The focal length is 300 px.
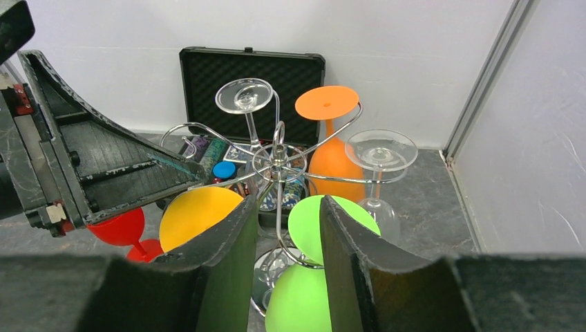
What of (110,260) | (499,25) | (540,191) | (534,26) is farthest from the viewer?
(499,25)

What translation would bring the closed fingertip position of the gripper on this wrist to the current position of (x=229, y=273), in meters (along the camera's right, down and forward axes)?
(-0.014, 0.011, -0.072)

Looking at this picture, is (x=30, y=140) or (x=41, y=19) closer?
(x=30, y=140)

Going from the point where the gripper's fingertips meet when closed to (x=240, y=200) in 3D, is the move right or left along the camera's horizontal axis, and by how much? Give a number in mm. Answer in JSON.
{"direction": "left", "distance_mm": 43}

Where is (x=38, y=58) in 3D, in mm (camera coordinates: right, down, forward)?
(-137, -59, 160)

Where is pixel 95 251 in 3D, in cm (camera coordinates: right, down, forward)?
(-39.5, 17.0, 59.6)

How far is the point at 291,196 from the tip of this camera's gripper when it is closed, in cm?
45.4

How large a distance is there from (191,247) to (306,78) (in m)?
0.617

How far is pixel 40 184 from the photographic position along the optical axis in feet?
0.527

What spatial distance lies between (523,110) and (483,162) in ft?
0.501

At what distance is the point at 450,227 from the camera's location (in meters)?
0.619

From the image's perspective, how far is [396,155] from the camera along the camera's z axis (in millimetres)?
288

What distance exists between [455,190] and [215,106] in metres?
0.601

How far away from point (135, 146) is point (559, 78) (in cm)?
60.3

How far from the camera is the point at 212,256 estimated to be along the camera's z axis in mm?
75

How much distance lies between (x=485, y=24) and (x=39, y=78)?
2.359 ft

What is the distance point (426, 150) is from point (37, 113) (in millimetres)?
793

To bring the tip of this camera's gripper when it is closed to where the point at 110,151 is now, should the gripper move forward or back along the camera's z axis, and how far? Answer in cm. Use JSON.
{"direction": "forward", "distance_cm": 3.5}

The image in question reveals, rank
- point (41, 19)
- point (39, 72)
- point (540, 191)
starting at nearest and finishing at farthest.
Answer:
point (39, 72), point (540, 191), point (41, 19)

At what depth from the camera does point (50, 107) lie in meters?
0.162

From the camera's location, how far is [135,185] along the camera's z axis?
18.9 cm

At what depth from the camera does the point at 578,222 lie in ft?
1.362

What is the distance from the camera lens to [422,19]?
0.600 m

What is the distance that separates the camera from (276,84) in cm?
67.9

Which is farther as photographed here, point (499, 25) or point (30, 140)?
point (499, 25)

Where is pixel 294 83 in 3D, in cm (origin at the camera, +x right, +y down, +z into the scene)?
(0.7, -18.7, 66.8)

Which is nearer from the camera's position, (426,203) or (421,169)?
(426,203)
